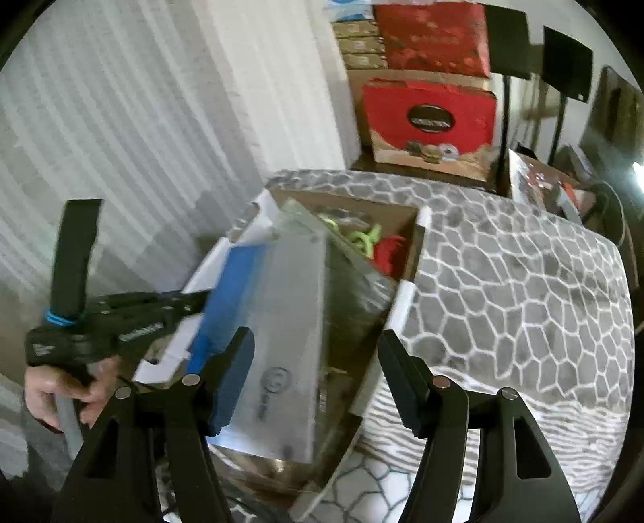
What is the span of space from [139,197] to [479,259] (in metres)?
0.533

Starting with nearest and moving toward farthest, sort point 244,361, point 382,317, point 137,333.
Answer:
point 244,361 < point 137,333 < point 382,317

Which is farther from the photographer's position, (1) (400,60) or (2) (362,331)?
(1) (400,60)

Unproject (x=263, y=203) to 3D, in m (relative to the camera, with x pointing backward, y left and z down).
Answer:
(-0.265, 0.060, -0.069)

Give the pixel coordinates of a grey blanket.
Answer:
[503,274]

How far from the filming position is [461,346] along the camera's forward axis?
0.175 metres

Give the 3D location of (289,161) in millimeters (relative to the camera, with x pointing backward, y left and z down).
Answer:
(-465, 57, -210)

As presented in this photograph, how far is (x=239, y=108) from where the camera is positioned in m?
0.320

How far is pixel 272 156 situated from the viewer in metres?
0.413

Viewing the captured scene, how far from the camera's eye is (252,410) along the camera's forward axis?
12.2 centimetres

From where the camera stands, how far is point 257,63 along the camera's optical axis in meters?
0.300

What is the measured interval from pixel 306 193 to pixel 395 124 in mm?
439

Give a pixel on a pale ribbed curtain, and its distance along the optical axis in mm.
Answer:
[141,141], 306 mm

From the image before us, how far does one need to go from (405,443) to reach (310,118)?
54.1 centimetres

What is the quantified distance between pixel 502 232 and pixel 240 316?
11.11 inches

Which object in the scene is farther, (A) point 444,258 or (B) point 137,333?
(A) point 444,258

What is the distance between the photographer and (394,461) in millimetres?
135

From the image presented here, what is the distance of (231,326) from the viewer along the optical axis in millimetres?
162

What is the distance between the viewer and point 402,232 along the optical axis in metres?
0.221
